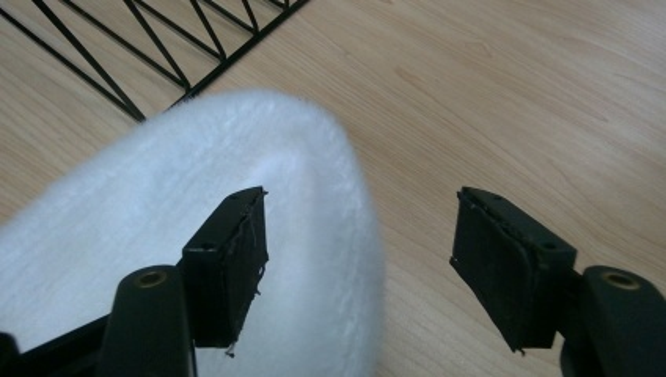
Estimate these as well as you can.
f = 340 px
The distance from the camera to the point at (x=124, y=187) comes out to 17 cm.
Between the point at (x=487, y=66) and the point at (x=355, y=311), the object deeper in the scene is the point at (x=487, y=66).
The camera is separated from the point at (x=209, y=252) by 7 cm.
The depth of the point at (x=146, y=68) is 21 cm.
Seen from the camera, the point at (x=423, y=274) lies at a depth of 18 cm.
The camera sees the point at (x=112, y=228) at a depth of 17 cm.
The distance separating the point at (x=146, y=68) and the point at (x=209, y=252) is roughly 20 cm.
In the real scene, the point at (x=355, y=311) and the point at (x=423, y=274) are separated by 4 cm, point to point.
